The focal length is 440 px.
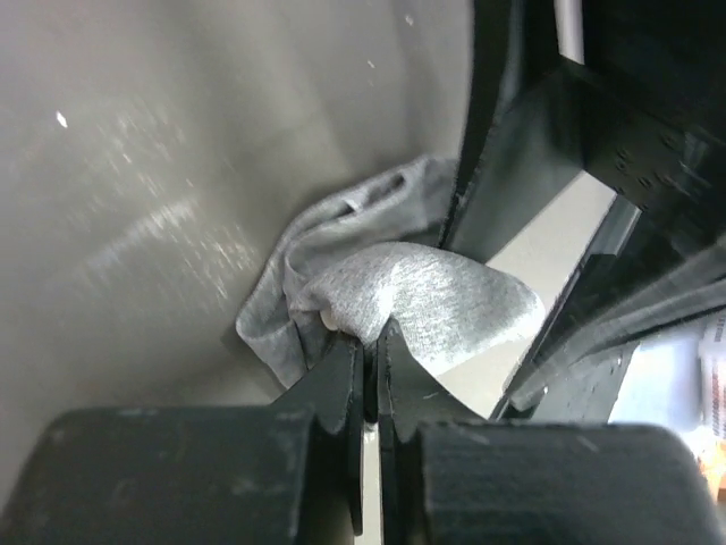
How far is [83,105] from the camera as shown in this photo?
0.099 m

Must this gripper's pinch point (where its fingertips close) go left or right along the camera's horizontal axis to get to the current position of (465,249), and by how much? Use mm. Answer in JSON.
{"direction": "right", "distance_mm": 35}

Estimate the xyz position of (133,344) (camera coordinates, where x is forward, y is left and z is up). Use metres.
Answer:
(0.110, 0.059, -0.018)

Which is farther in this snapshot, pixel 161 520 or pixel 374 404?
pixel 374 404

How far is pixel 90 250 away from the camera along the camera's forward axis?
102 mm

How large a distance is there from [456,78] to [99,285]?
0.166m

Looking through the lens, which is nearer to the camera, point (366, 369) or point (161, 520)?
point (161, 520)

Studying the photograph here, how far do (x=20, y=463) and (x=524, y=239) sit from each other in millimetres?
239

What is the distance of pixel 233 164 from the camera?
0.126m

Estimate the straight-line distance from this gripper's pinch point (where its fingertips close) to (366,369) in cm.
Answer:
4.7

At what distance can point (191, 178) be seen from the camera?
0.117 meters

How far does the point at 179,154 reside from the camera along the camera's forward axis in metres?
0.115

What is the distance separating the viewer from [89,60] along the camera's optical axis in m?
0.099

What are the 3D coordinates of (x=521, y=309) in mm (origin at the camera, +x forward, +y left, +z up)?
(165, -57, -13)

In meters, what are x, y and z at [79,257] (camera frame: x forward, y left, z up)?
(0.101, 0.066, 0.004)

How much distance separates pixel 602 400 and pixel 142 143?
0.379m

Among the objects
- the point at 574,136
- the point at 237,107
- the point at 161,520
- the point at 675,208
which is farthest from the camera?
the point at 574,136

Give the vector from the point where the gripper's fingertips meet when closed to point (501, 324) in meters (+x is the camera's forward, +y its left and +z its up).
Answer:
(0.014, -0.048, 0.000)

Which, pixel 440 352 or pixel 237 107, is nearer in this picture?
pixel 237 107

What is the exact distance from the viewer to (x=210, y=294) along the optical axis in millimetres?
124

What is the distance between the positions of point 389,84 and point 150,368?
5.03 inches

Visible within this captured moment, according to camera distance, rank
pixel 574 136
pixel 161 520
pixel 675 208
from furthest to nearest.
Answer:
pixel 574 136 > pixel 675 208 > pixel 161 520

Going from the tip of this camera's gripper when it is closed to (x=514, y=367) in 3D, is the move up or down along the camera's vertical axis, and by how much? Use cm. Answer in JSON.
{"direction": "down", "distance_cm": 3.6}

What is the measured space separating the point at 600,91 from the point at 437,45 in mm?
91

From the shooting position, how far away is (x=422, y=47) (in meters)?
0.180

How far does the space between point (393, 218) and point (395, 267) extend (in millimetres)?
30

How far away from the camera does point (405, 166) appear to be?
0.178 metres
